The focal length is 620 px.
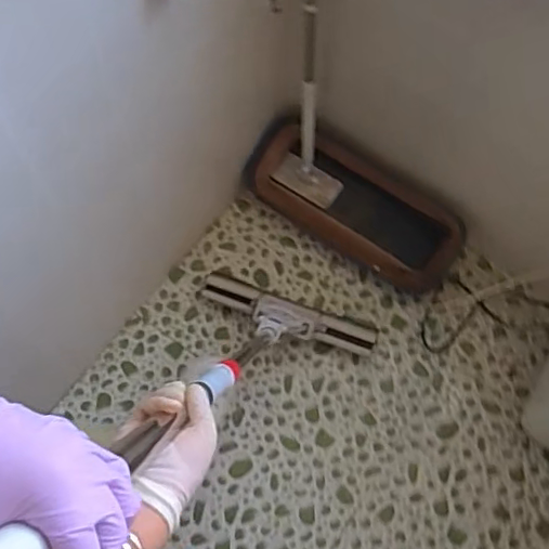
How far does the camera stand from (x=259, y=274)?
137.7cm

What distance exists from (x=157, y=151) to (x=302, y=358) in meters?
0.54

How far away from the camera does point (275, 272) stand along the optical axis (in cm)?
138.6

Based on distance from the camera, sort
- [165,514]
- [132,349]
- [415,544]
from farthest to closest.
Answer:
[132,349] > [415,544] > [165,514]

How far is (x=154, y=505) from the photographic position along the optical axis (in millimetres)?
432

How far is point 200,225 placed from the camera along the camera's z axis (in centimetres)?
139.0

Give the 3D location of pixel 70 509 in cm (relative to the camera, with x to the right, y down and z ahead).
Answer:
(-9.1, 10.5, 28.4)

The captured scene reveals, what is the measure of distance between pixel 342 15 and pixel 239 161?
16.75 inches

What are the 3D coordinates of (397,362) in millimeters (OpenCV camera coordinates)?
(260, 182, 1307)

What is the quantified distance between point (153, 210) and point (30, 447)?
0.90m

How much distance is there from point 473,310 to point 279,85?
638 mm

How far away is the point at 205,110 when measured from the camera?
1.09 meters

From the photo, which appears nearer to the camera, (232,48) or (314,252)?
(232,48)

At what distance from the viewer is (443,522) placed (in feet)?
3.91

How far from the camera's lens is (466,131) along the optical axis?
3.884 feet

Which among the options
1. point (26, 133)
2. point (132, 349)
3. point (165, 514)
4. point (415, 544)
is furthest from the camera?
point (132, 349)

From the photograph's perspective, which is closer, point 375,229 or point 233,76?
point 233,76

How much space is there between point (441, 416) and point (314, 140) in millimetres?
647

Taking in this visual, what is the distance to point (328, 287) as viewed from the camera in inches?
54.04

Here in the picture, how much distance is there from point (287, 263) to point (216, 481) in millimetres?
482

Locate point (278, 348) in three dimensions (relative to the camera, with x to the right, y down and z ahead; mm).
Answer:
(10, 153, 1312)

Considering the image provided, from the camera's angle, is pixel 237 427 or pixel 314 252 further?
pixel 314 252

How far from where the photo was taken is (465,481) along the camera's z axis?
4.008 ft
